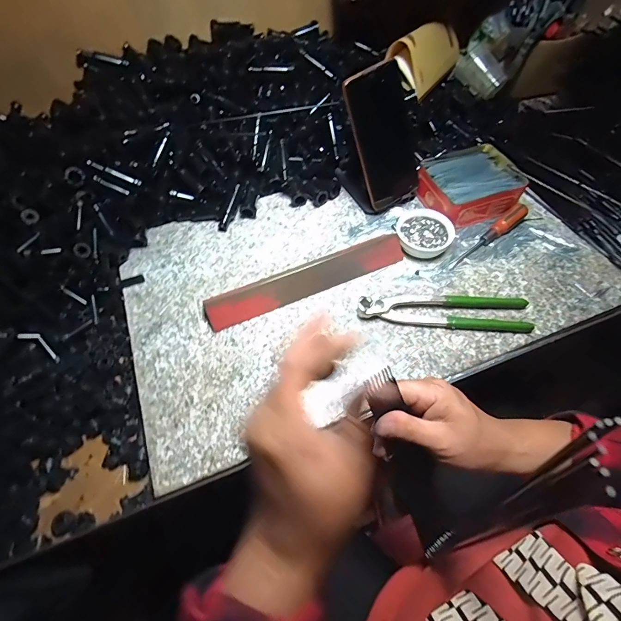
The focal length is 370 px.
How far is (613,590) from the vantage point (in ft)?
0.672

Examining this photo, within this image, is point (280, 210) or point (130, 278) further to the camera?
point (280, 210)

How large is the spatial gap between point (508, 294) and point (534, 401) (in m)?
0.490

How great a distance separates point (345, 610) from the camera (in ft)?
1.382

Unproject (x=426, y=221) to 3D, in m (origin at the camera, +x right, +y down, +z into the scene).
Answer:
(0.160, -0.123, 0.506)

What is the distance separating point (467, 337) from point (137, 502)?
392 millimetres

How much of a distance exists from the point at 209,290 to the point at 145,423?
0.173 meters

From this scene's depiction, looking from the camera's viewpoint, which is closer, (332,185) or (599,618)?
(599,618)

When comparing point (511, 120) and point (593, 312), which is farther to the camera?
point (511, 120)

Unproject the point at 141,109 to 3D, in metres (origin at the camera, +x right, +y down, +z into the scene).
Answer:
(-0.245, -0.292, 0.529)

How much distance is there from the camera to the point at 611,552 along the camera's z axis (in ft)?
0.748

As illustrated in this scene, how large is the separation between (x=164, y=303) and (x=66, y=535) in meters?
0.255

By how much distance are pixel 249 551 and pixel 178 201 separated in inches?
17.97

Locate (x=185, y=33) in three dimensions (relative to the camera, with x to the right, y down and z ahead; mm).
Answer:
(-193, -428, 565)

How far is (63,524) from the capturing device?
0.349 m

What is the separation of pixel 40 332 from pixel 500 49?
87.0 centimetres

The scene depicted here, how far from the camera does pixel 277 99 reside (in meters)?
0.559

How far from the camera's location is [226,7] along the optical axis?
56.2 cm

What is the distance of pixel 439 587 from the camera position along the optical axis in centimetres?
32.7

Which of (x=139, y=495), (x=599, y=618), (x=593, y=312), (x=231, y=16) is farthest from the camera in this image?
(x=231, y=16)

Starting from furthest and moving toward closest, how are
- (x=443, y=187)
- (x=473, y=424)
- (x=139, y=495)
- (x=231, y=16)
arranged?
(x=231, y=16) → (x=443, y=187) → (x=139, y=495) → (x=473, y=424)

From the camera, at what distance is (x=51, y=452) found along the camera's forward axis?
379 millimetres

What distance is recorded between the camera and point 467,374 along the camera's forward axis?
0.410m
